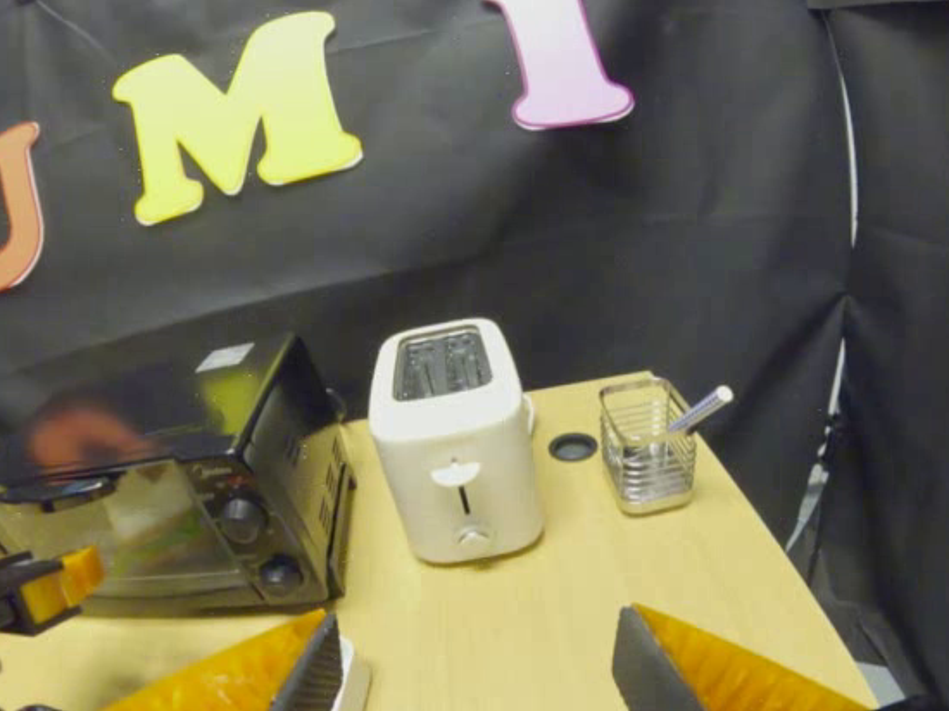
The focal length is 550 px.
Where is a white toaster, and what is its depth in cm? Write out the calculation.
Location: (452, 408)
Endpoints: (379, 458), (531, 426)
Span in the image = √((531 − 379)² + (458 − 426)²) = 155 px
Actual span ≈ 11.9 cm
Distance from the camera = focal length × actual span ÷ span in the image = 550 × 11.9 ÷ 155 = 42.2 cm
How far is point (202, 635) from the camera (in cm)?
42.8
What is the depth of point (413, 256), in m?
0.69
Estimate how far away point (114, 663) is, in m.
0.40
